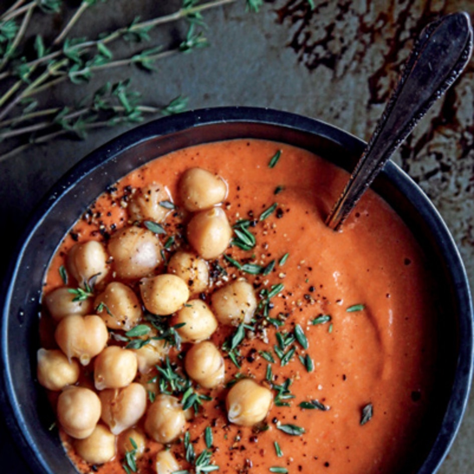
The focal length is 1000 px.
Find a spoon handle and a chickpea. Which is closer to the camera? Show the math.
Spoon handle: at (410, 100), depth ≈ 21.3 cm
Chickpea: at (81, 336), depth ≈ 24.5 cm
Compare the depths: 21.3 < 24.5
Closer: spoon handle
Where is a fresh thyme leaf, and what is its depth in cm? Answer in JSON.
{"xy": [291, 429], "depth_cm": 24.6}
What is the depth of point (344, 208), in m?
0.242
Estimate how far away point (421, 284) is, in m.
0.250
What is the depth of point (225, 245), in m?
0.249
